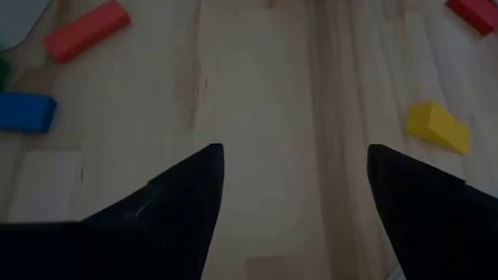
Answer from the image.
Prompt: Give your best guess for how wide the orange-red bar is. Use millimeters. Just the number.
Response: 28

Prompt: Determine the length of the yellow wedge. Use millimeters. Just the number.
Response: 64

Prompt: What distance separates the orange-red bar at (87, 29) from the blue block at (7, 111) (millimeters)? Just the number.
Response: 95

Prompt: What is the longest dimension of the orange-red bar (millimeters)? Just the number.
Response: 78

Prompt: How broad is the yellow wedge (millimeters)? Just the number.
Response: 34

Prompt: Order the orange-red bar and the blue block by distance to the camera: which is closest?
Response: blue block

